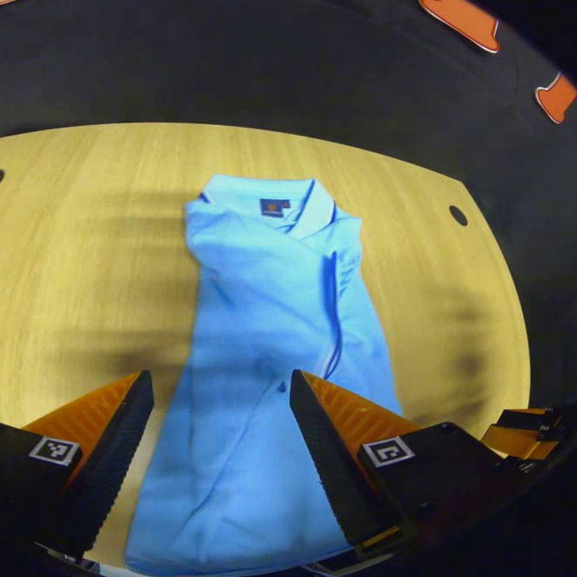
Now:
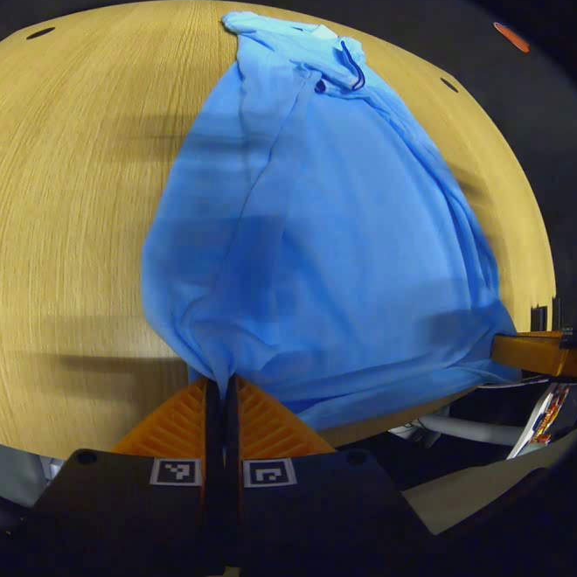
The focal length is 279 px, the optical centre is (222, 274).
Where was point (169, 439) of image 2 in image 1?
on the gripper
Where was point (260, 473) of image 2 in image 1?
on the gripper
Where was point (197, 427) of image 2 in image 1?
on the gripper
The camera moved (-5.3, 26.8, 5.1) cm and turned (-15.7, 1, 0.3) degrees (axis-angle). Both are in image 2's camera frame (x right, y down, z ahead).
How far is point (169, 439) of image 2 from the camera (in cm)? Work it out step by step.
Same point in image 1: it moves with the camera, so can't triangulate
Depth by eye ≈ 8.9 cm
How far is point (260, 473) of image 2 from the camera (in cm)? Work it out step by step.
Same point in image 1: it moves with the camera, so can't triangulate
Depth by eye ≈ 6.2 cm
